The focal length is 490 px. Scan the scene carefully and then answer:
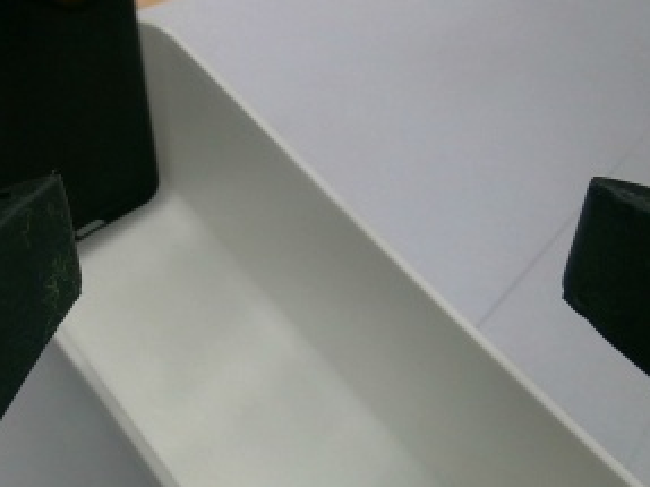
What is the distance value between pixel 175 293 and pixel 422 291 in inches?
4.92

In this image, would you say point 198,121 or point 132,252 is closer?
point 198,121

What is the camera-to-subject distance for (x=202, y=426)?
20.3cm

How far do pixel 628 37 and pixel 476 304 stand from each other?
359 millimetres

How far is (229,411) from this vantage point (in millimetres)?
209

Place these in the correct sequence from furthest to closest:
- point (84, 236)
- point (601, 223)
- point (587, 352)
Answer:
point (587, 352) → point (84, 236) → point (601, 223)

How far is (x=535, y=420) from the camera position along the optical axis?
15.0 centimetres

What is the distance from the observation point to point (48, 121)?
6.96 inches

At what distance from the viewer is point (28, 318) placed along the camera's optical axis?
0.072m

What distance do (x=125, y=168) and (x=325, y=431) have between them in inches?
5.85

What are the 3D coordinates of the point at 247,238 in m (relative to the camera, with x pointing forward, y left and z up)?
(0.221, 0.035, 0.002)

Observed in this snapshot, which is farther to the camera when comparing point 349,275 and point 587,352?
point 587,352

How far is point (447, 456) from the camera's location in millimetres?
197

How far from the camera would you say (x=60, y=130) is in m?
0.183

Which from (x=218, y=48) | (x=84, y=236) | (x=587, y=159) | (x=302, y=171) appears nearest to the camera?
(x=302, y=171)

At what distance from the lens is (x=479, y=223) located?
304 mm

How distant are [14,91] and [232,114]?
0.075 metres

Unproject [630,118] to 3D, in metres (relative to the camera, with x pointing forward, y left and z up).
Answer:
(0.402, -0.240, 0.099)

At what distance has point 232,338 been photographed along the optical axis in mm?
225

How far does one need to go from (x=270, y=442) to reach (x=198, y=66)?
15.5 cm

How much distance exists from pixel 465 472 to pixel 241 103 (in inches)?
6.41

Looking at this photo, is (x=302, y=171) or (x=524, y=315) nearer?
(x=302, y=171)

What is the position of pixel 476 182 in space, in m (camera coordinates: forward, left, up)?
(0.322, -0.096, 0.039)
